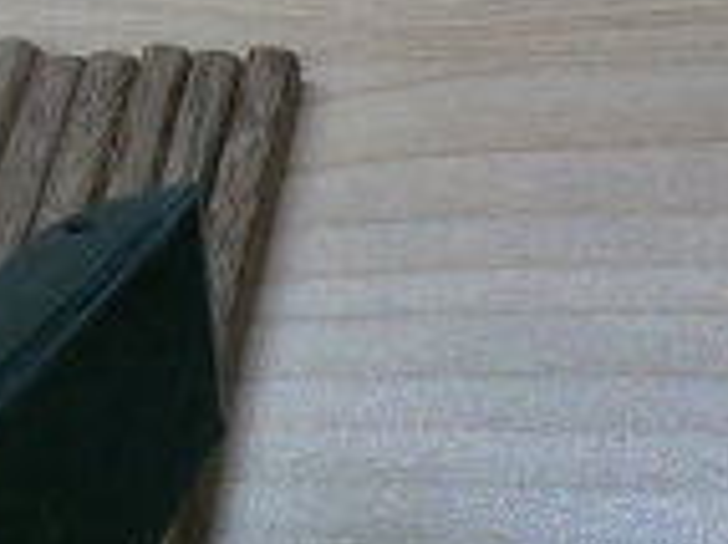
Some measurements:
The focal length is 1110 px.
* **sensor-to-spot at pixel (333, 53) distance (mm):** 154
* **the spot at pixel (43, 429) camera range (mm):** 75
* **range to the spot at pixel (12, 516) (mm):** 72
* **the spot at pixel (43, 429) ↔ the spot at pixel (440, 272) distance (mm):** 69
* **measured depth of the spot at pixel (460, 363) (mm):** 131
